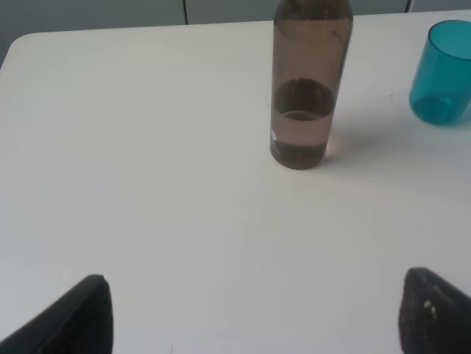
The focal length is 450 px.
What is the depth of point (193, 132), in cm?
51.1
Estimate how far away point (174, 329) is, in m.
0.368
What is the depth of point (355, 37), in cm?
62.8
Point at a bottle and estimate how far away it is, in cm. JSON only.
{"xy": [313, 29], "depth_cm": 34.6}
